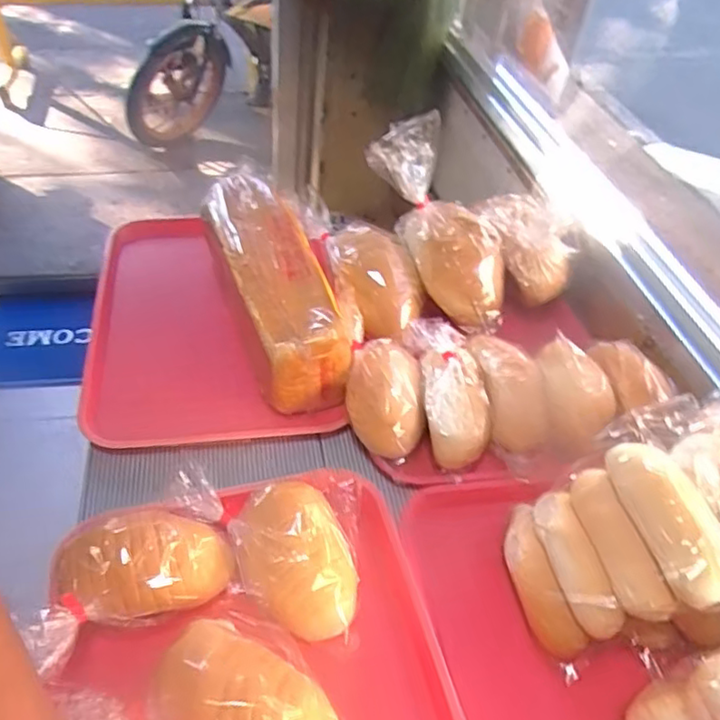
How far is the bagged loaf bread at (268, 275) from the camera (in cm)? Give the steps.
Opposite edges: (233, 170), (324, 408)
True size ≈ 30.3 cm
Size in the image = sqrt((324 - 233)^2 + (408 - 170)^2) = 255 px
Focal length ≈ 620 px
Distance = focal length * true size / size in the image = 620 * 30.3 / 255 = 73.7 cm
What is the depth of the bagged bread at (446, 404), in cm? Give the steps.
Opposite edges: (431, 318), (470, 466)
True size ≈ 16.1 cm
Size in the image = sqrt((470 - 431)^2 + (466 - 318)^2) = 153 px
Distance = focal length * true size / size in the image = 620 * 16.1 / 153 = 65.2 cm
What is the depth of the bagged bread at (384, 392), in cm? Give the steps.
Opposite edges: (379, 338), (393, 460)
True size ≈ 12.7 cm
Size in the image = sqrt((393 - 379)^2 + (460 - 338)^2) = 123 px
Distance = focal length * true size / size in the image = 620 * 12.7 / 123 = 64.0 cm
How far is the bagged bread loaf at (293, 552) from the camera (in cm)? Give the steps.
Opposite edges: (273, 481), (317, 642)
True size ≈ 14.0 cm
Size in the image = sqrt((317 - 273)^2 + (642 - 481)^2) = 167 px
Distance = focal length * true size / size in the image = 620 * 14.0 / 167 = 52.0 cm
